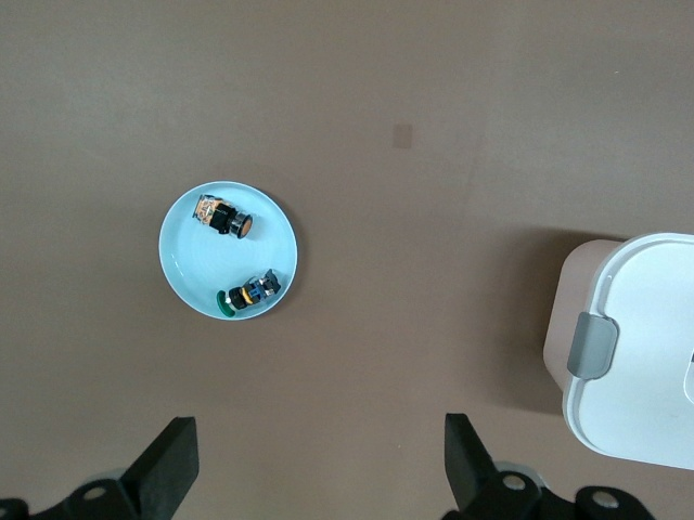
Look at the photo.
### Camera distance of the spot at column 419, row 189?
53.7 centimetres

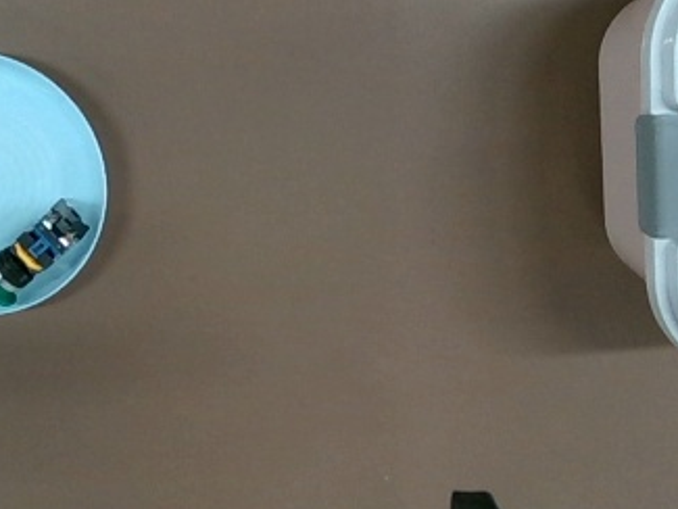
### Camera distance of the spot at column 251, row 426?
60.7 centimetres

